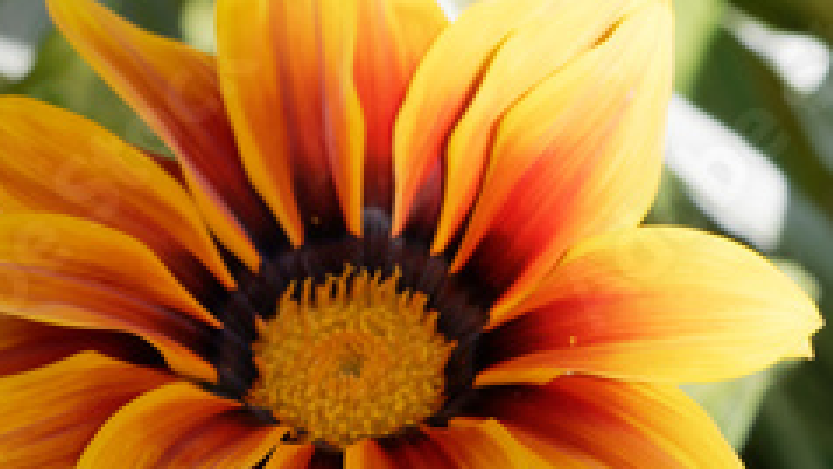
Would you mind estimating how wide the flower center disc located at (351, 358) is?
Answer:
approx. 0.016 metres
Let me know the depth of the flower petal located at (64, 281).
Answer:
approx. 0.260 metres
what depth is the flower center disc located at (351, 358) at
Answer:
approx. 0.268 metres
